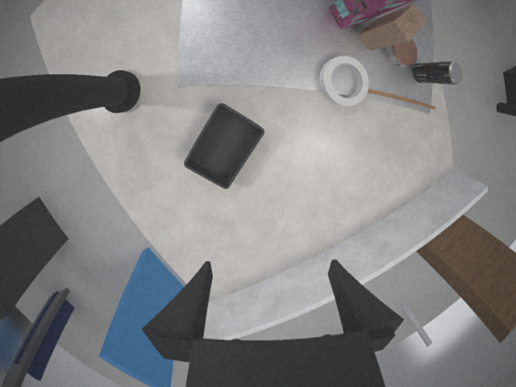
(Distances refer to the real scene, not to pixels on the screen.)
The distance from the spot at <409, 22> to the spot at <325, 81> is 215 millimeters.
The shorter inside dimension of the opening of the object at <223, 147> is 92 millimeters.
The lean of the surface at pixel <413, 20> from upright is 90 deg.
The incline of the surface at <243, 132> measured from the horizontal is 0 deg.
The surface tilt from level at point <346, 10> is 90 deg.
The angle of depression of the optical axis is 66 deg.
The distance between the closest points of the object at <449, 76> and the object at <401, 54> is 18 millimeters.
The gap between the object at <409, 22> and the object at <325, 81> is 55 millimeters.
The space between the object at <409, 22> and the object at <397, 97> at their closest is 93 millimeters.
